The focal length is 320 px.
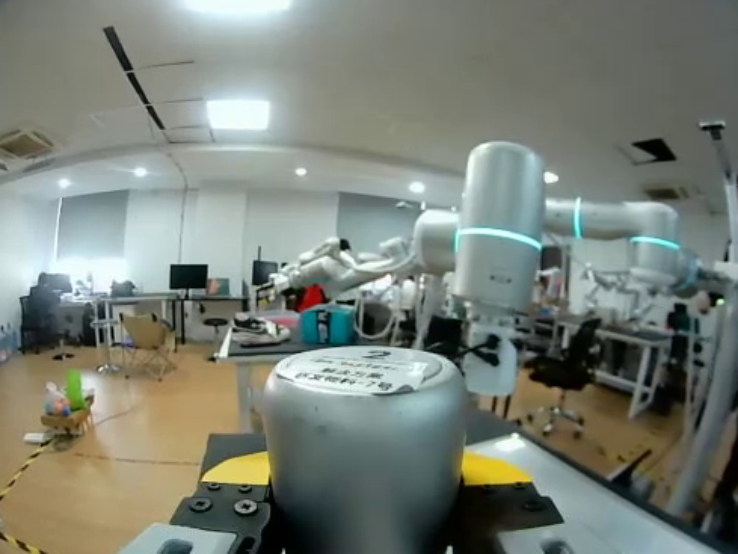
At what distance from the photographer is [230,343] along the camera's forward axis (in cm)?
142.6

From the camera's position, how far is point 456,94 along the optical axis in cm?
231.7

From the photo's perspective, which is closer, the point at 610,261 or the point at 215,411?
the point at 215,411

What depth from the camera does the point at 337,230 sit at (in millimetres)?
5171

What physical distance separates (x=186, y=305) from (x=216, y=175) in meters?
2.014

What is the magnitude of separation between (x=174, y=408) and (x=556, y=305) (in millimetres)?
5100

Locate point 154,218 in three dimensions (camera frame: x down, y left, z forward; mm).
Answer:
(-1034, 3341, 4160)

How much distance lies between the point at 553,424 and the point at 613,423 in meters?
0.656

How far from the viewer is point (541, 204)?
0.316 m

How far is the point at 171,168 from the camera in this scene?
3561mm

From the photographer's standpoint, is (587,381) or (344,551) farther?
(587,381)

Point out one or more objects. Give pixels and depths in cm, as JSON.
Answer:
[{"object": "rounded silver probe", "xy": [362, 459], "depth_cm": 6.1}]

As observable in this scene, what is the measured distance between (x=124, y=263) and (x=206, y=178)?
1.848 meters

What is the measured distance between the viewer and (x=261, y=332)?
147.0cm

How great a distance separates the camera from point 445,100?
245.2cm

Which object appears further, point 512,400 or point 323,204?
point 323,204

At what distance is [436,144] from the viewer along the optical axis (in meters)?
3.472

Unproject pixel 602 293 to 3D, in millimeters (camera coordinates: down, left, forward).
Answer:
(109, -2916, 3223)
